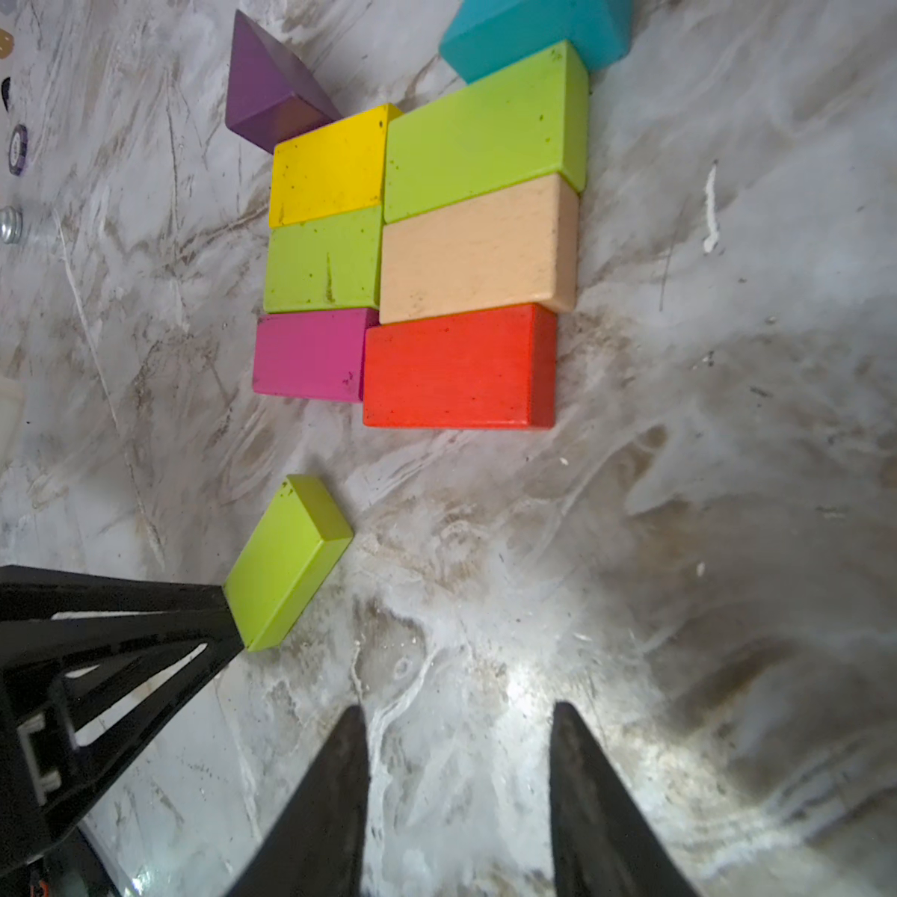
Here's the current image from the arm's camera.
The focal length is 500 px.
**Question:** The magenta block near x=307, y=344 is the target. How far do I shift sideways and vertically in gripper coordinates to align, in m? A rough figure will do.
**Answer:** Move 0.05 m left and 0.04 m up.

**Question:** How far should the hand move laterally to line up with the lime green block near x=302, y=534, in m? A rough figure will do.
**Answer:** Approximately 0.06 m left.

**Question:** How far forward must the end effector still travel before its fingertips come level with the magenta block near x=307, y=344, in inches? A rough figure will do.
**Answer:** Something like 4 in.

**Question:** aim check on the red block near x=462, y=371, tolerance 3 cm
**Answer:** No

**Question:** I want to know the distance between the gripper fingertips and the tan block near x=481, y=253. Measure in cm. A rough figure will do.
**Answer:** My estimate: 11 cm.

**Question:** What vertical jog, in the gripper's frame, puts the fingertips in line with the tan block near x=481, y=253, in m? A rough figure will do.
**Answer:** You'd move 0.07 m up.

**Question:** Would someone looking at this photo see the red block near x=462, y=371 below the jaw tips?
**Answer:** No.

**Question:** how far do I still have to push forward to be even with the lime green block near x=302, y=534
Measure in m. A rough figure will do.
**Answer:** Estimated 0.08 m.

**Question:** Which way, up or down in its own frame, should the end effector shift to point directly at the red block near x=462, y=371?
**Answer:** The gripper should go up.

